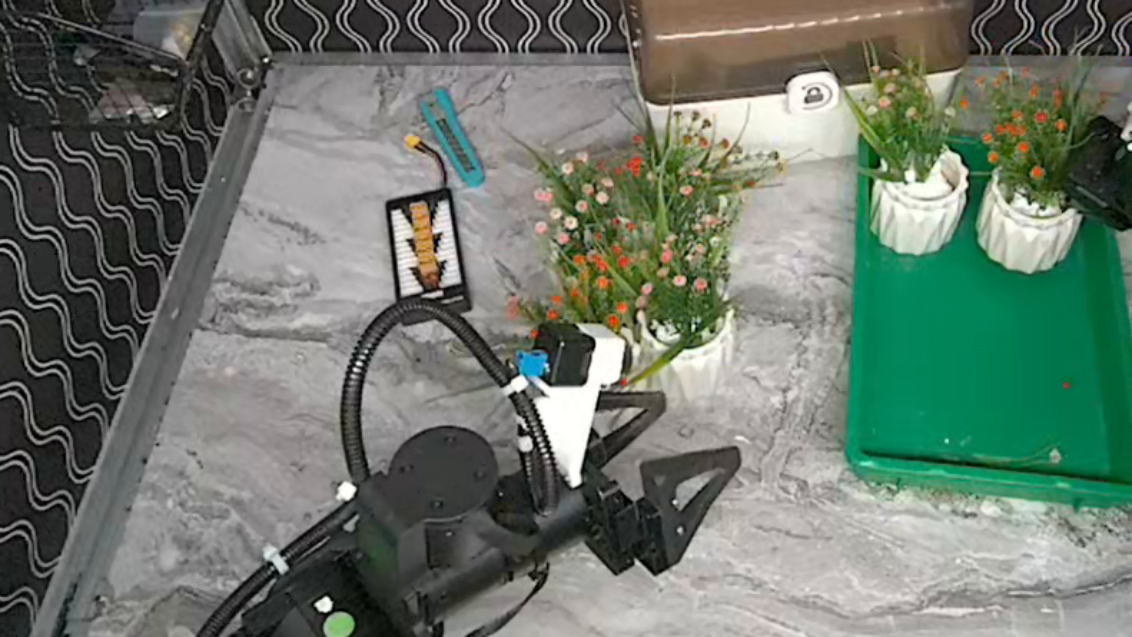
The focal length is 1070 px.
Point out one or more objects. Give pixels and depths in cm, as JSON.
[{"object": "brown lidded storage box", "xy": [763, 19], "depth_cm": 96.8}, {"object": "black picture card", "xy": [432, 278], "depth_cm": 102.2}, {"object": "teal handled tool", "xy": [468, 158], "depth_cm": 112.9}]
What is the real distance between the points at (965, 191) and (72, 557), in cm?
86.1
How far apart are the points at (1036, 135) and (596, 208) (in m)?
0.38
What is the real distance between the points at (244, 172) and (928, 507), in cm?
77.4
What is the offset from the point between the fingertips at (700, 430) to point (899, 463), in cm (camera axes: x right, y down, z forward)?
16.1, 6.3, 14.9
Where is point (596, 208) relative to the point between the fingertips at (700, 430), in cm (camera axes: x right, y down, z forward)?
-9.0, -14.2, 19.6
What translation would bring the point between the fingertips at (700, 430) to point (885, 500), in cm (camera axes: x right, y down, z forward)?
15.6, 10.5, 19.1
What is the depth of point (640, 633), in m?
0.84
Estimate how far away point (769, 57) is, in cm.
106.9
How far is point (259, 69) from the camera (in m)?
1.24
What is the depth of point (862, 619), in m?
0.85
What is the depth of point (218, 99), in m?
1.22
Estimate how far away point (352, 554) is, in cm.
61.4
